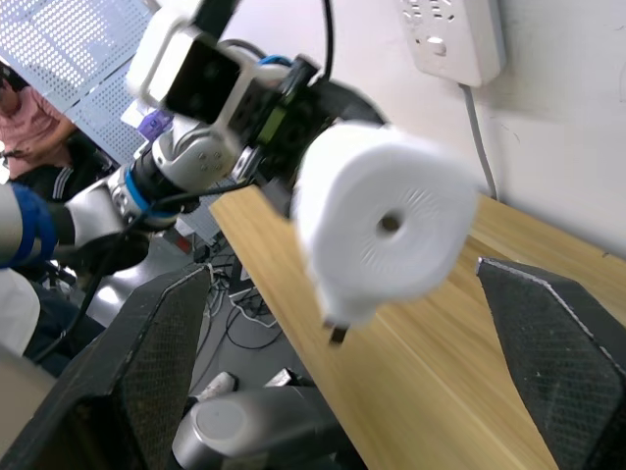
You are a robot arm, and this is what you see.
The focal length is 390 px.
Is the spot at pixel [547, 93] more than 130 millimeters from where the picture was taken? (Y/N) Y
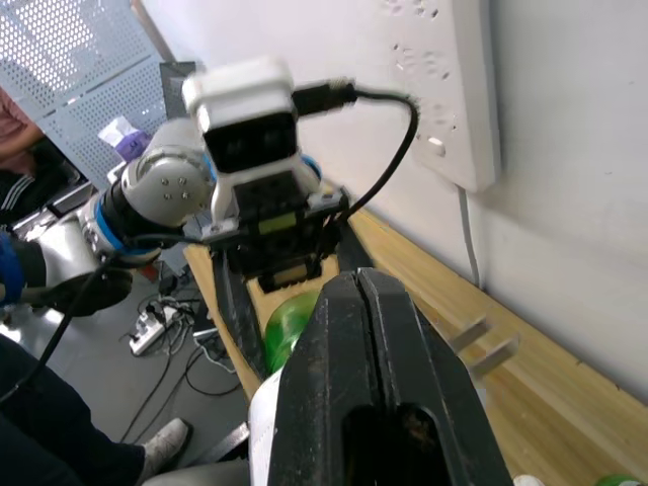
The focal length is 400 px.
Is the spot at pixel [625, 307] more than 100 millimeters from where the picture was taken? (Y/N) Y
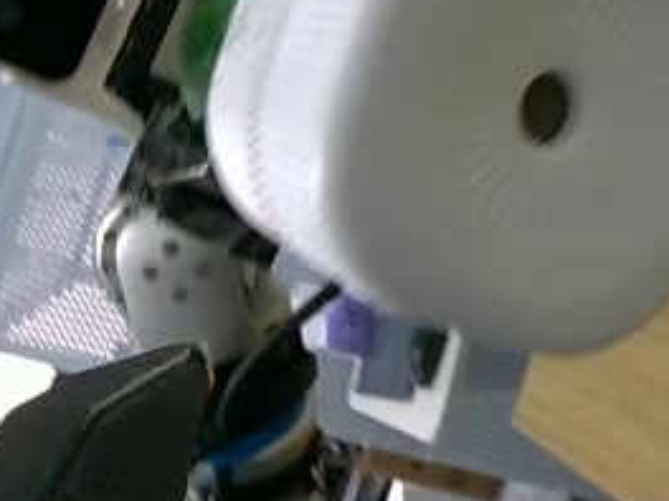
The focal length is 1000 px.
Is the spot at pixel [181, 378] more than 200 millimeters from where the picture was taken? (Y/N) N
